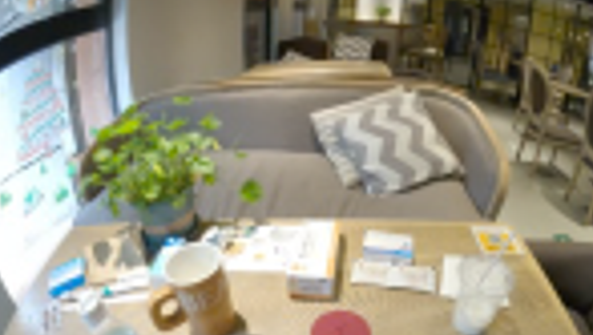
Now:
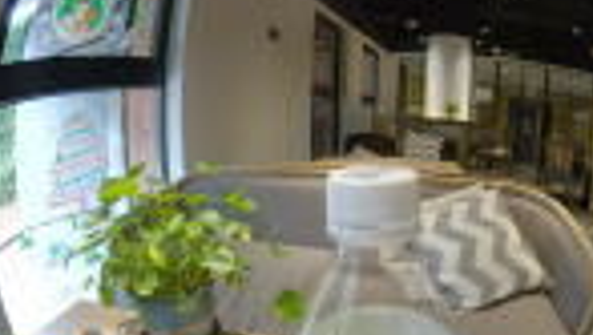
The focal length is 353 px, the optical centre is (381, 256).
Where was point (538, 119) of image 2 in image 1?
[475, 20]
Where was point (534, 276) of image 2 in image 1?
[448, 165]
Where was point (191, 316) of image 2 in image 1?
[181, 211]
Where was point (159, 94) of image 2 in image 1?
[106, 36]
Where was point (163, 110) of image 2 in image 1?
[110, 49]
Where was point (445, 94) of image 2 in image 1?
out of view
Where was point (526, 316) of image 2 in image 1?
[440, 198]
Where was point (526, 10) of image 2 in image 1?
out of view
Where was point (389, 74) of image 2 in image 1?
out of view
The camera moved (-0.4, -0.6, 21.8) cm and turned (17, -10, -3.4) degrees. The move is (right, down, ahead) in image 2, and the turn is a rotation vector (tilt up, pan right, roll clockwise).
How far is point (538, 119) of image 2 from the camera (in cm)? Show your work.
In image 1: (475, 20)
Lens distortion: too large to triangulate
Depth ≈ 533.1 cm
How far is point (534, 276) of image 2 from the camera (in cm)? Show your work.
In image 1: (448, 165)
Lens distortion: too large to triangulate
Depth ≈ 111.8 cm
